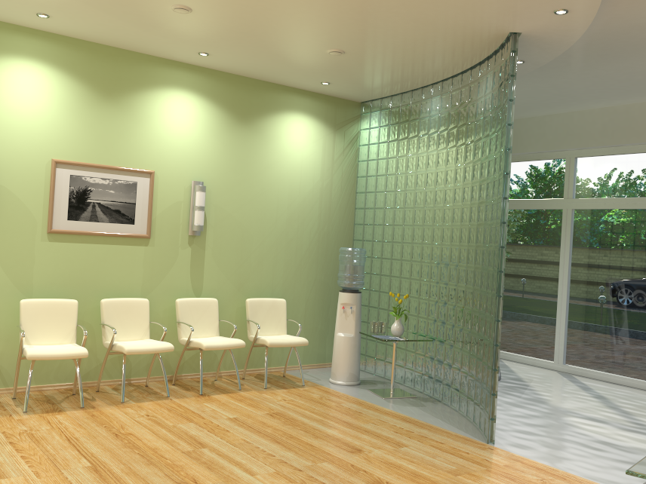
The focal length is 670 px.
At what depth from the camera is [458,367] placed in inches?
253

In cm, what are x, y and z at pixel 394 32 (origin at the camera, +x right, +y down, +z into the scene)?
(60, -176, 560)

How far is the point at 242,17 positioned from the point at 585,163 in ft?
17.6

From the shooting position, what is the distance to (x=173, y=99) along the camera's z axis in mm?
7029

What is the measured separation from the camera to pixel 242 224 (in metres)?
7.56

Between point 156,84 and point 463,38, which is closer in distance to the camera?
point 463,38

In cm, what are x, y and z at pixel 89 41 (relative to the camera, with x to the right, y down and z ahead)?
(-225, -194, 650)

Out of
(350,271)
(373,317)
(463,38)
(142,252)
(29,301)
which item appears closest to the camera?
(463,38)

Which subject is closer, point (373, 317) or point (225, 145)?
point (225, 145)

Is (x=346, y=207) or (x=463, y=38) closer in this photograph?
(x=463, y=38)

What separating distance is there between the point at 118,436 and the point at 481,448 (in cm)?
279

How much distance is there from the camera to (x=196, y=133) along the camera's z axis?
719 cm

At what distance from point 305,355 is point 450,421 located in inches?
98.4

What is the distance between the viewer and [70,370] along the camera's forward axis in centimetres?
652

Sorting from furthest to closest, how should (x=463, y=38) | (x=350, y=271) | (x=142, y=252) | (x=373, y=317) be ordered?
(x=373, y=317)
(x=350, y=271)
(x=142, y=252)
(x=463, y=38)

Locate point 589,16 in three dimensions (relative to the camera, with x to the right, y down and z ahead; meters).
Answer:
(1.97, -1.68, 4.90)

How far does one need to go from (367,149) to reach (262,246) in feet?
6.03

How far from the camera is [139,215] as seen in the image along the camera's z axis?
686 centimetres

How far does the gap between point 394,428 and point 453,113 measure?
322 cm

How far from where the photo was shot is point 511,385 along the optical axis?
25.6 ft

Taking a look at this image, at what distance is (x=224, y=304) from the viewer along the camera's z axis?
7.46 metres

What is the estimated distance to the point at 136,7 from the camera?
5.42 m

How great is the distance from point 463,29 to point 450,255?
90.3 inches
